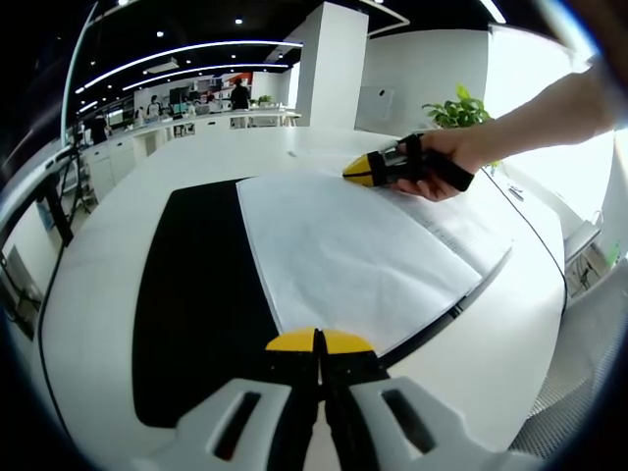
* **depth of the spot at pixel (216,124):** 1.80 metres
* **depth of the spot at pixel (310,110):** 2.43 metres
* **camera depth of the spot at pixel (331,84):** 2.28 metres
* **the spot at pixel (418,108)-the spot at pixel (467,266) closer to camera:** the spot at pixel (467,266)
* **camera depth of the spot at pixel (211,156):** 0.44 metres
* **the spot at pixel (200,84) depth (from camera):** 3.19 metres
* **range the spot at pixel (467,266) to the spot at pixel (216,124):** 2.38 metres
